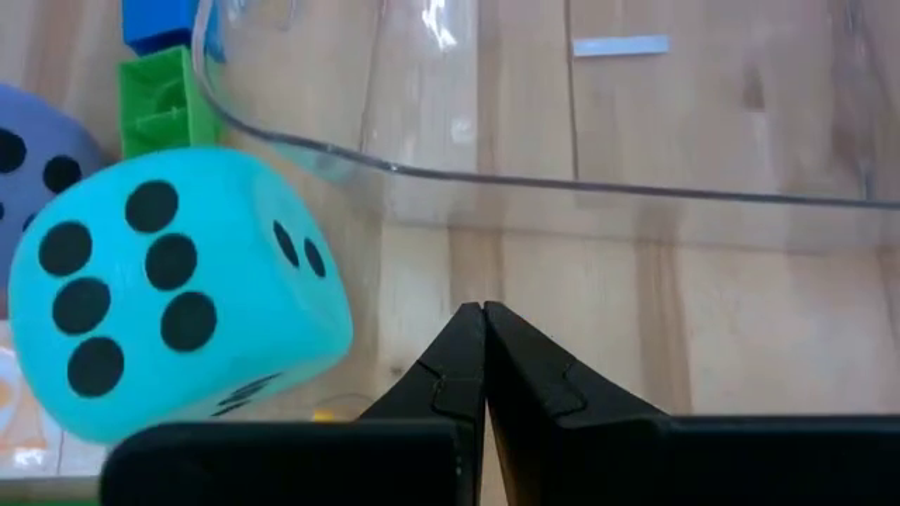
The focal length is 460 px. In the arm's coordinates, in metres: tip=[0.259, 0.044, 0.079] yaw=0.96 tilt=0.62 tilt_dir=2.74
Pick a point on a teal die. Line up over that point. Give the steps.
Teal die: pixel (168, 309)
Spot straight below the gripper: (502, 346)
Gap right in the image: about -0.092 m
Gap up in the image: about 0.006 m
Image right, in the arm's axes = (cos(yaw), sin(yaw)) = (cos(0.96), sin(0.96)) = (0.574, 0.819)
Image up, in the arm's axes = (-sin(yaw), cos(yaw)) = (-0.819, 0.574)
Move = gap right * image right + gap up * image up = -0.092 * (0.574, 0.819) + 0.006 * (-0.819, 0.574) = (-0.058, -0.072) m
Target = tip + move = (0.259, 0.044) + (-0.058, -0.072) = (0.201, -0.028) m
Distance to move = sqrt((-0.058)^2 + (-0.072)^2) = 0.092 m
Lined up before the move (within 0.02 m)? 0.092 >= 0.02, so no
